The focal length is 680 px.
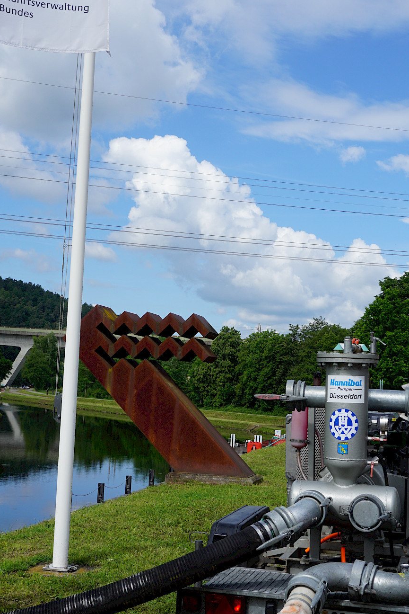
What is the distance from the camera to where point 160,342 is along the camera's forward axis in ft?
59.1

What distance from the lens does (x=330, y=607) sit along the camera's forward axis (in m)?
4.86

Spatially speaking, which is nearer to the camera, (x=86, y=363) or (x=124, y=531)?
(x=124, y=531)

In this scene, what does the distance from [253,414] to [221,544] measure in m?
57.2

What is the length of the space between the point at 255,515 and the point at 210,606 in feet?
4.65

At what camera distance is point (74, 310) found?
8.19 meters

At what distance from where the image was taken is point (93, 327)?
17984 millimetres

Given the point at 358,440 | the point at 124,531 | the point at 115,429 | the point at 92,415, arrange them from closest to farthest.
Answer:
the point at 358,440
the point at 124,531
the point at 115,429
the point at 92,415

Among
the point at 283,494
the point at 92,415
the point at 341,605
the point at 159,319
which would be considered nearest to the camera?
the point at 341,605

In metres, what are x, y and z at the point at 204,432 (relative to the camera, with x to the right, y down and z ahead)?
(-0.01, 3.19, 17.29)

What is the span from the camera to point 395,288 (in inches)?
2238

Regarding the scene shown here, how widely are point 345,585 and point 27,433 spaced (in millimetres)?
38834

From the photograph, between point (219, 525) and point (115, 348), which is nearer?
point (219, 525)

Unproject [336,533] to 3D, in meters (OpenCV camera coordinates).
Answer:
(1.28, 2.19, 6.63)

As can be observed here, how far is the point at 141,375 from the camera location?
58.7ft

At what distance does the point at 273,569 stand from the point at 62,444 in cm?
278

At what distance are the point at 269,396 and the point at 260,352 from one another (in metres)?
73.4

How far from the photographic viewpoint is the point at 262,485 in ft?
53.0

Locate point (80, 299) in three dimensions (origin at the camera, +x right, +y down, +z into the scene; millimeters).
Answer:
(-1492, -84, 8180)

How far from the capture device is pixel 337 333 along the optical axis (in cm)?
7528

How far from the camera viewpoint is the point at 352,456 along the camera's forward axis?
5.68 metres

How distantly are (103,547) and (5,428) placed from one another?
37160 mm
